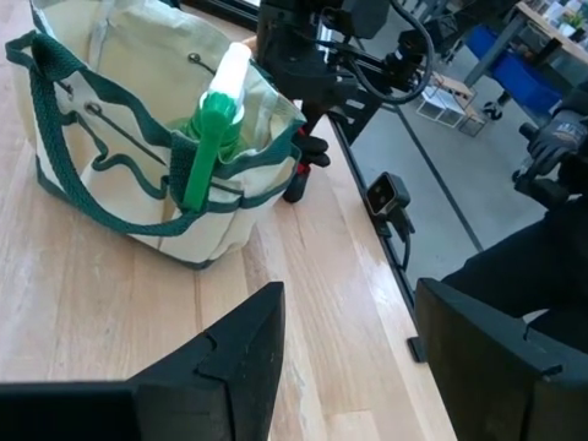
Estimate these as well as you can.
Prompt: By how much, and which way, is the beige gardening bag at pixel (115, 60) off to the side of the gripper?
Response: About 0.174 m to the left.

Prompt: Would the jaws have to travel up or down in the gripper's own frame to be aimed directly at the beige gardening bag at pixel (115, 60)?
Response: It's up.

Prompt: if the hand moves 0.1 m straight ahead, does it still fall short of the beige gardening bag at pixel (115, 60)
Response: Yes.

